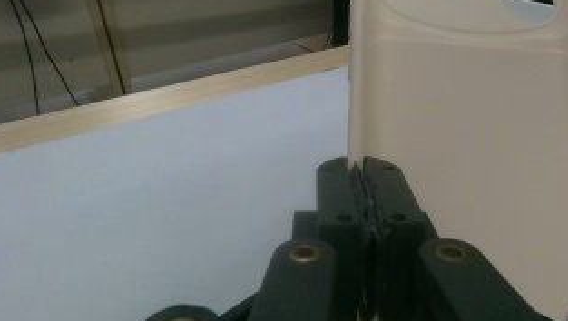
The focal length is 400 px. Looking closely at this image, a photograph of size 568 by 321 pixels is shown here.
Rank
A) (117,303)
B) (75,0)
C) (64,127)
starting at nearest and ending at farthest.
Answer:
(117,303) → (64,127) → (75,0)

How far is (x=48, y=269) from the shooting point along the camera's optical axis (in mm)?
236

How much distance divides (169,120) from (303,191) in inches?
6.15

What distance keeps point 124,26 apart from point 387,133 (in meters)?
1.461

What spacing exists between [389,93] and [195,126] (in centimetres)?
27.2

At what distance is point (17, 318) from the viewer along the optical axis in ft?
0.691

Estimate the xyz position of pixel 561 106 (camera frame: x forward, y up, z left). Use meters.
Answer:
(0.108, 0.016, -0.081)

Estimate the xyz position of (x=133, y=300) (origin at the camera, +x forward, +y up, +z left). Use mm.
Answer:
(217, -75, 80)

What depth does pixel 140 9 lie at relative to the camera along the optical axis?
54.53 inches

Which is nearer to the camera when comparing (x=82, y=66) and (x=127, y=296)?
(x=127, y=296)

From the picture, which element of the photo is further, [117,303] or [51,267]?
[51,267]

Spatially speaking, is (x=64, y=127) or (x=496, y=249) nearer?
(x=496, y=249)

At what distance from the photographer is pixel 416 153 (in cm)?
10.6

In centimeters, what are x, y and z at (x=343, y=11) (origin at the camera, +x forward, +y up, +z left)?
(137.0, 52.0, -21.2)

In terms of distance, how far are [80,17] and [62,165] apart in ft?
3.838

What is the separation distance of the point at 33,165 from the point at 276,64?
1.006 ft

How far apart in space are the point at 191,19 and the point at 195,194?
1353 mm

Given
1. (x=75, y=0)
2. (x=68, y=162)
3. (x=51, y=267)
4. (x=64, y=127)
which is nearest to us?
(x=51, y=267)

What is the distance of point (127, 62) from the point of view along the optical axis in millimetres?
1445

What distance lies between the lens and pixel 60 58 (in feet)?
4.305

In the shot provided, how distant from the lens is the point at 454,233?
9.9 cm

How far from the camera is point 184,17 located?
1.477 m

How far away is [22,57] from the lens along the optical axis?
124.6 centimetres
